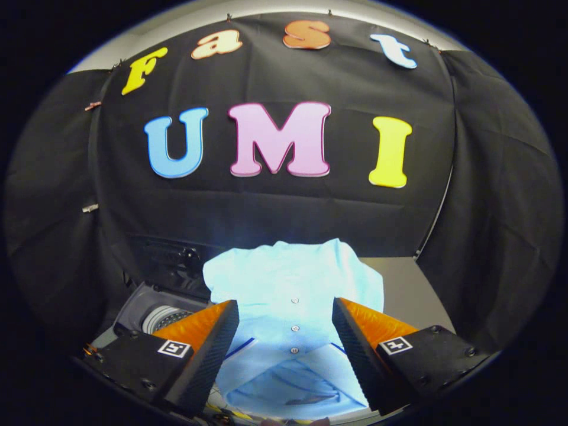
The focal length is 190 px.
Of point (407,219) and the pale blue buttoned shirt @ (290,296), which one is farther from the camera? Tell me briefly. If something is missing from the image, reply none. Answer: I think point (407,219).
